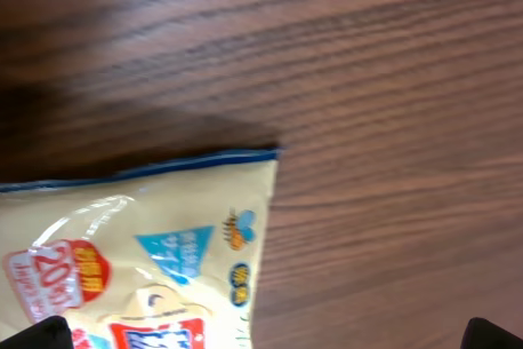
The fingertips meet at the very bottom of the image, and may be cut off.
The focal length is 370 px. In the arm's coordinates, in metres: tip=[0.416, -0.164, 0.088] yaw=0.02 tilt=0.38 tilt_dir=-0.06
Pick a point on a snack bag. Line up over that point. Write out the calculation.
Snack bag: pixel (122, 252)
Going straight down, the gripper lands at: (195, 217)
Gap right in the picture ≈ -0.030 m
Gap up in the picture ≈ -0.009 m
Picture right, in the arm's axes = (cos(yaw), sin(yaw)) = (cos(0.02), sin(0.02)) = (1.000, 0.020)
Picture up, in the arm's axes = (-sin(yaw), cos(yaw)) = (-0.020, 1.000)
Move = gap right × picture right + gap up × picture up = -0.030 × (1.000, 0.020) + (-0.009) × (-0.020, 1.000) = (-0.030, -0.010) m
Target = tip + move = (0.416, -0.164) + (-0.030, -0.010) = (0.386, -0.174) m
Length of the move = √((-0.030)² + (-0.010)²) = 0.032 m
Lined up already (within 0.02 m)? 0.032 ≥ 0.02, so no
